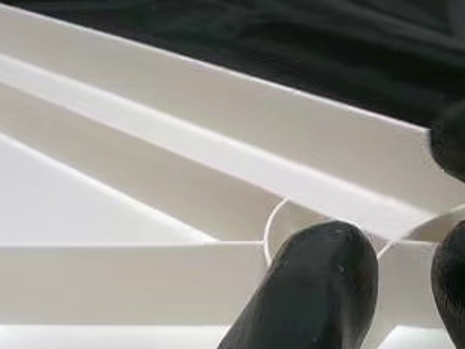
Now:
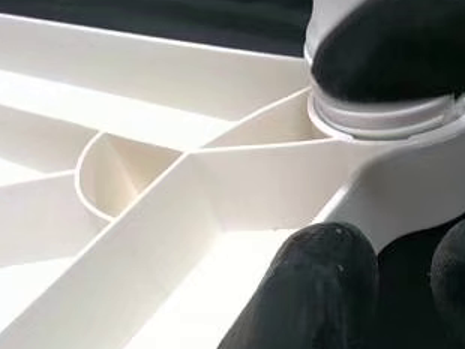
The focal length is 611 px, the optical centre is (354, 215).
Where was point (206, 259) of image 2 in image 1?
hidden
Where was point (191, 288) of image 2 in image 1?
out of view
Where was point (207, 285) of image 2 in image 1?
out of view
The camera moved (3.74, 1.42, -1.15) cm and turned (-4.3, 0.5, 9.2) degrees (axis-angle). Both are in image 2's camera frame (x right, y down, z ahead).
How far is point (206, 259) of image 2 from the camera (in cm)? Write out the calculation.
In image 1: hidden, so can't triangulate
Estimated depth ≈ 18.4 cm
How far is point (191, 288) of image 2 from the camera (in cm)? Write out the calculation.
In image 1: out of view, so can't triangulate
Estimated depth ≈ 17.9 cm
